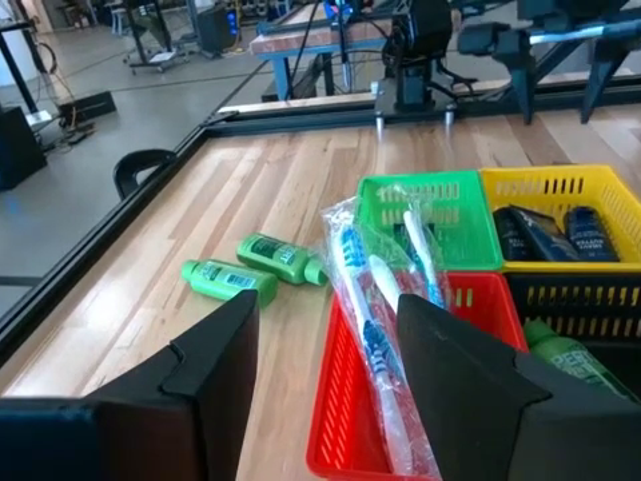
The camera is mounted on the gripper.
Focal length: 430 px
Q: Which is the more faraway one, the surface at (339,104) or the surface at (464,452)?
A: the surface at (339,104)
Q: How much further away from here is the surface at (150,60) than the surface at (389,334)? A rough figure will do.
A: roughly 189 inches
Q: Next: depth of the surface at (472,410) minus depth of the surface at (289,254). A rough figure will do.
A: roughly -13 inches
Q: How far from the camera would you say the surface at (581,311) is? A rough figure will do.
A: roughly 12 inches
